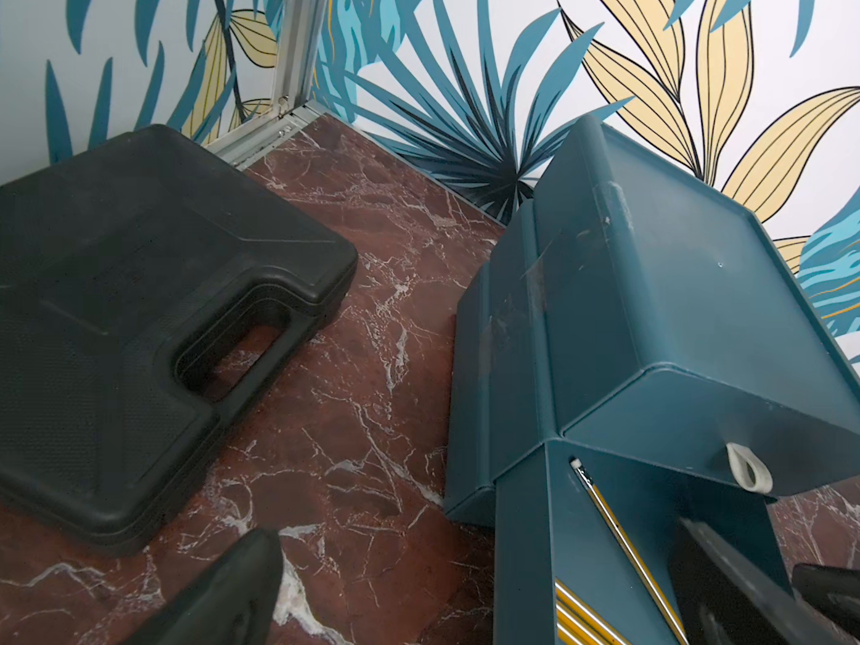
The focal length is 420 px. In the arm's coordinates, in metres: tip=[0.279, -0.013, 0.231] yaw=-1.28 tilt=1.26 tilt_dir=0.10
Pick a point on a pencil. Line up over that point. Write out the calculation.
Pencil: at (577, 467)
Where the gripper would land: (284, 643)
Gap right in the image ≈ 0.158 m
Gap up in the image ≈ 0.094 m
Image right, in the arm's axes = (cos(yaw), sin(yaw)) = (cos(-1.28), sin(-1.28)) = (0.287, -0.958)
Image up, in the arm's axes = (-sin(yaw), cos(yaw)) = (0.958, 0.287)
Move = gap right × image right + gap up × image up = 0.158 × (0.287, -0.958) + 0.094 × (0.958, 0.287) = (0.135, -0.124) m
Target = tip + move = (0.279, -0.013) + (0.135, -0.124) = (0.414, -0.137) m
Distance to move = √(0.135² + (-0.124)²) = 0.183 m
Lined up before the move (within 0.02 m)? 0.183 ≥ 0.02, so no
